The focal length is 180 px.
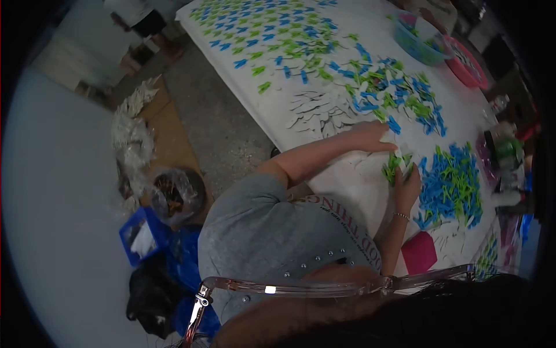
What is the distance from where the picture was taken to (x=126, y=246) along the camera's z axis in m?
1.155

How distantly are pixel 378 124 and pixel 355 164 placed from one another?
13.1 centimetres

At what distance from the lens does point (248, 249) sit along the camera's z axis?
18.0 cm

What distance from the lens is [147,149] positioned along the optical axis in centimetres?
145.4

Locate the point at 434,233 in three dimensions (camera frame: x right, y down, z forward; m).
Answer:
(0.508, 0.174, 0.372)

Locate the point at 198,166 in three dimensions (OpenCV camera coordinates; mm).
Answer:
(-620, -104, 1372)

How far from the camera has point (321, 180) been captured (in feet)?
1.533

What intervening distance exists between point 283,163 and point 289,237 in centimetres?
19.9

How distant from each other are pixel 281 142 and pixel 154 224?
1.278 metres

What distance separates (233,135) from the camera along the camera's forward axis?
1.331 meters

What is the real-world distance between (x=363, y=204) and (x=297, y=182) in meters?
0.200

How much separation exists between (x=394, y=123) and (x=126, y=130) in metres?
2.538

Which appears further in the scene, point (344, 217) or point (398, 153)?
point (398, 153)

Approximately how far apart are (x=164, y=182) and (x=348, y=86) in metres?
1.446

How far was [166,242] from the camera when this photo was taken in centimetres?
110.3

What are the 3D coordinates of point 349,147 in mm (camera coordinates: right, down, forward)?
(167, -71, 369)

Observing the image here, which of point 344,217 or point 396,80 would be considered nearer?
point 344,217

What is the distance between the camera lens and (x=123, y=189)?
1398 mm

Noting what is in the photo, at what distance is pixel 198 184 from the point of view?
47.66 inches

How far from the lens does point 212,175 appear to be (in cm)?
133.4
